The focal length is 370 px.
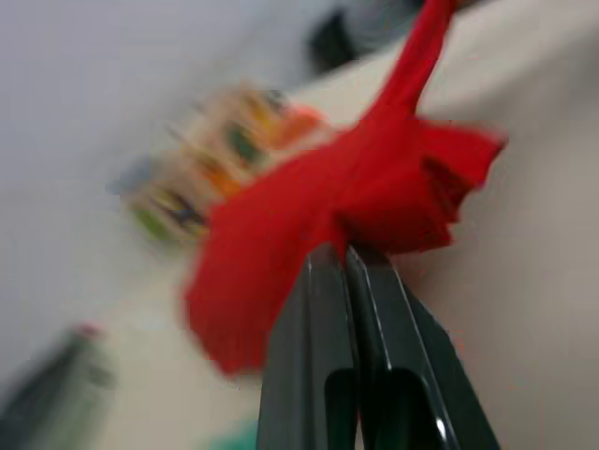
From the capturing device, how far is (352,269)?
7.9 cm

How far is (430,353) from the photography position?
61 mm

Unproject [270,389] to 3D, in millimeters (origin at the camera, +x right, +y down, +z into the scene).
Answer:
(-5, 27, 60)

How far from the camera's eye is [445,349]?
63 millimetres

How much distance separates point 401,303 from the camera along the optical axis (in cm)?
6.8

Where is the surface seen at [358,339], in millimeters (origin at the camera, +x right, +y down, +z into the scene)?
(11, 21, 67)

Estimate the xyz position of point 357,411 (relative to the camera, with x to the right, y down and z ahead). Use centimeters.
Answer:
(1.0, 3.1, 6.0)

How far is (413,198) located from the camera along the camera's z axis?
8.7 cm

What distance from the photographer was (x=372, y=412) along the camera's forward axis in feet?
0.202

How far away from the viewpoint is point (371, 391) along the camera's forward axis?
6.1cm

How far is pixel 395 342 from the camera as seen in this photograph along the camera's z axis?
61 millimetres

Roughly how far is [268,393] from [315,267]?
0.025m

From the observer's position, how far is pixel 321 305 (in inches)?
2.57
